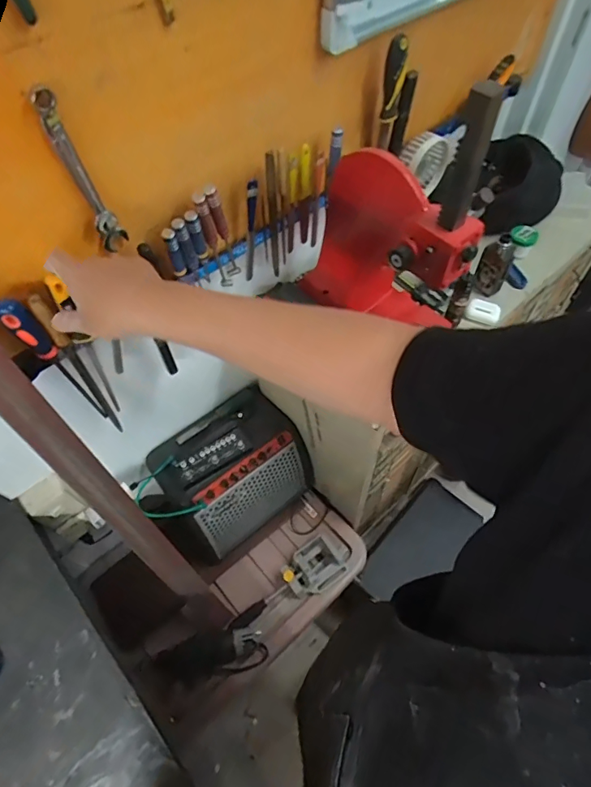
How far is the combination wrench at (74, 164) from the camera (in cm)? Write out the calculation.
Opposite edges: (36, 87), (118, 250)
Physical span across the view ≈ 20.4 cm
Apparent span = √((118 − 36)² + (250 − 87)²) = 182 px
Focal length ≈ 460 px
Distance = focal length × physical span ÷ apparent span = 460 × 20.4 ÷ 182 = 51.6 cm
